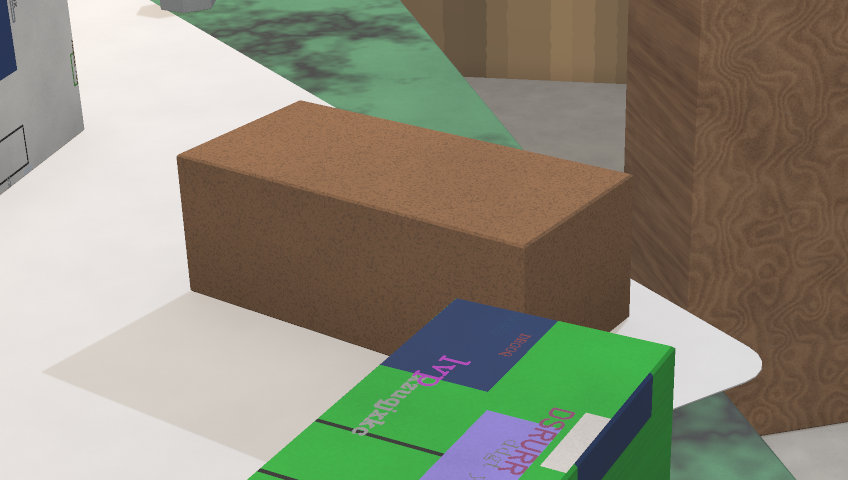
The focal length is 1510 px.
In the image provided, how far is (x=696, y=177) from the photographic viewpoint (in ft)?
6.038

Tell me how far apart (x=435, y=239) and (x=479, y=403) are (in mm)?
151

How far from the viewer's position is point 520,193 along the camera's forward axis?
518 mm

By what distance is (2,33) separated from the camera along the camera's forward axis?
2.201ft

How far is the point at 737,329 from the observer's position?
1.945 meters

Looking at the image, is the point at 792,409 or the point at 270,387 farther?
the point at 792,409

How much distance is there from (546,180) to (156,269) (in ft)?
0.563

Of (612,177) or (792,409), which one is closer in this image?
(612,177)

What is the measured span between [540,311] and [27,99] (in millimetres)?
310

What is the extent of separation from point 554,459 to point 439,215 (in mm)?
182

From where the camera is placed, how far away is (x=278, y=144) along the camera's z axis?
568 millimetres

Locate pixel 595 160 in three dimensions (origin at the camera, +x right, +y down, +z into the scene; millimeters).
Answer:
(334, -155, 2947)

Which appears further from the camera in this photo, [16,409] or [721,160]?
[721,160]

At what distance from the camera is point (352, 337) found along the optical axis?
541mm

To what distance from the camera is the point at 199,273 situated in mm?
579

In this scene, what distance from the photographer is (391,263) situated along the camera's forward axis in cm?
51.6

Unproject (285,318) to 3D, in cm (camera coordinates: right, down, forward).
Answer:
(-5.1, 2.9, 55.9)
